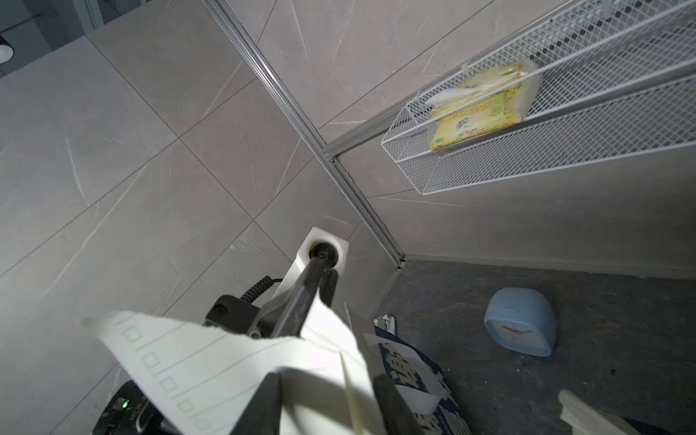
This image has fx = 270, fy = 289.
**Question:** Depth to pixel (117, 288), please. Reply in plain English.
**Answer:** It's 21.8 inches away.

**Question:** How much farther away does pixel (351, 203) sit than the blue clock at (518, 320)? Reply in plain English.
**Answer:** 16.9 inches more distance.

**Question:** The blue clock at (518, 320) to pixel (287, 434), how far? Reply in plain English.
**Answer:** roughly 19.2 inches

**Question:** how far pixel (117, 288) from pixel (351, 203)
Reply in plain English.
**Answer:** It comes to 24.9 inches.

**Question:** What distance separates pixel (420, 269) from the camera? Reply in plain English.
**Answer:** Looks like 33.1 inches.

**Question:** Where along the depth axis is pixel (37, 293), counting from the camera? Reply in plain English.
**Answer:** 19.1 inches.

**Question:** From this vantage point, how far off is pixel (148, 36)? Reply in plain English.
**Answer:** Estimated at 24.1 inches.

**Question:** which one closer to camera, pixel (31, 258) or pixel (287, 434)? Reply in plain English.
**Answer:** Pixel (287, 434) is closer.

